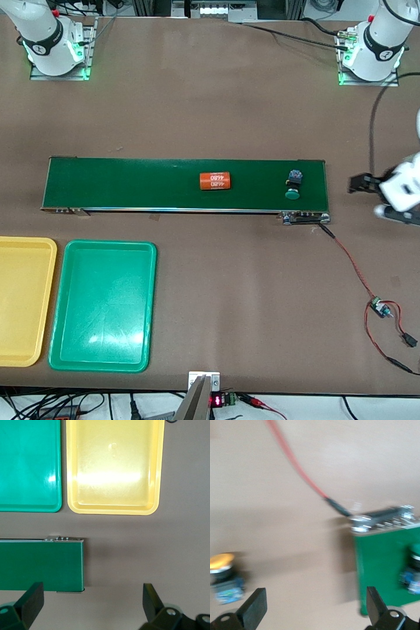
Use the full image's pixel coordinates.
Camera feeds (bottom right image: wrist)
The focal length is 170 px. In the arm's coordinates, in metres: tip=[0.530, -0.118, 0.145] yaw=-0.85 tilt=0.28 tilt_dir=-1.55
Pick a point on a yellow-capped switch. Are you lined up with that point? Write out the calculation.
Yellow-capped switch: at (223, 578)
Going straight down, the gripper lands at: (304, 539)
Gap right in the image ~ -0.135 m
Gap up in the image ~ -0.043 m
Image right, in the arm's axes = (cos(yaw), sin(yaw)) = (cos(-0.85), sin(-0.85)) = (0.660, -0.751)
Image up, in the arm's axes = (-sin(yaw), cos(yaw)) = (0.751, 0.660)
Move = gap right * image right + gap up * image up = -0.135 * (0.660, -0.751) + (-0.043) * (0.751, 0.660) = (-0.121, 0.073) m
New position = tip + move = (0.530, -0.118) + (-0.121, 0.073) = (0.409, -0.045) m
Distance to move = sqrt((-0.121)**2 + 0.073**2) = 0.141 m
Lined up (within 0.02 m)? 0.141 >= 0.02, so no
